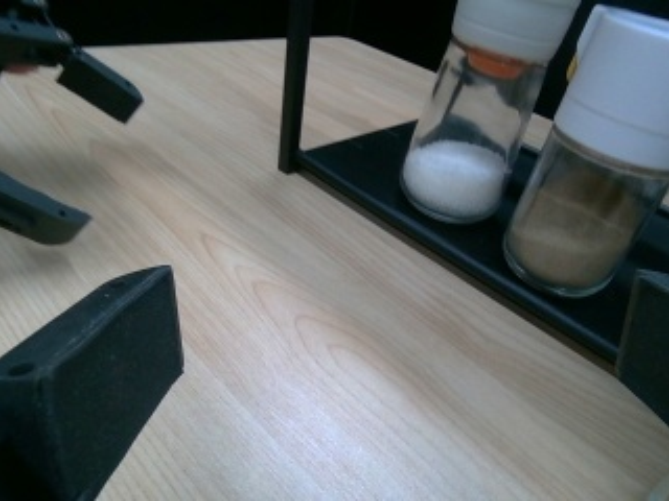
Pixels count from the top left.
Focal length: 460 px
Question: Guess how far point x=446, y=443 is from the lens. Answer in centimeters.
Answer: About 16.8 cm

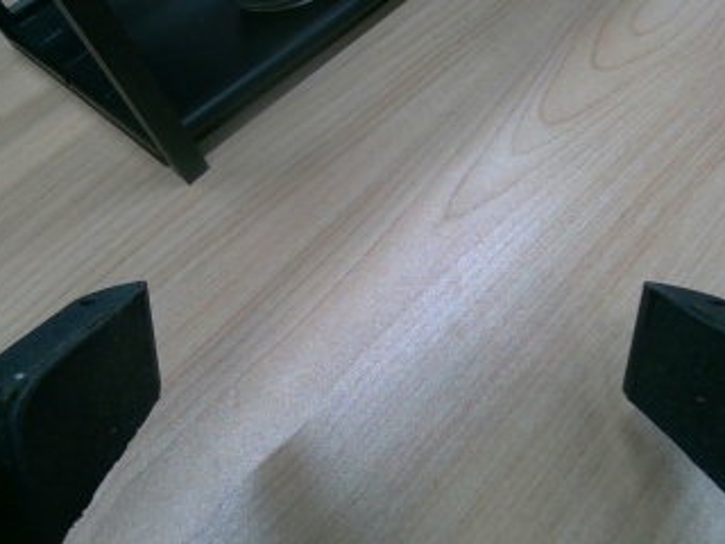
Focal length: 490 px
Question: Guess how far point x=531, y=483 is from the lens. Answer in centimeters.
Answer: About 9.9 cm

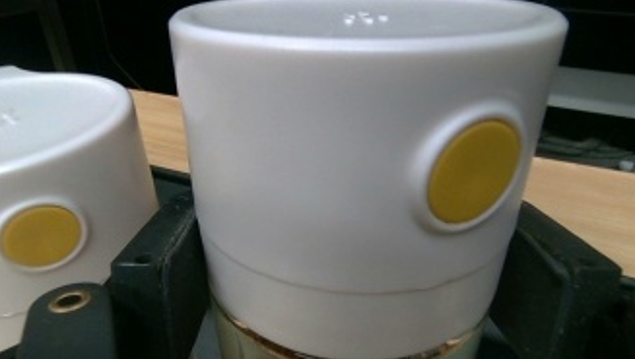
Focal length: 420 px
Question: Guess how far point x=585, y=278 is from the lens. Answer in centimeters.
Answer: About 6.3 cm

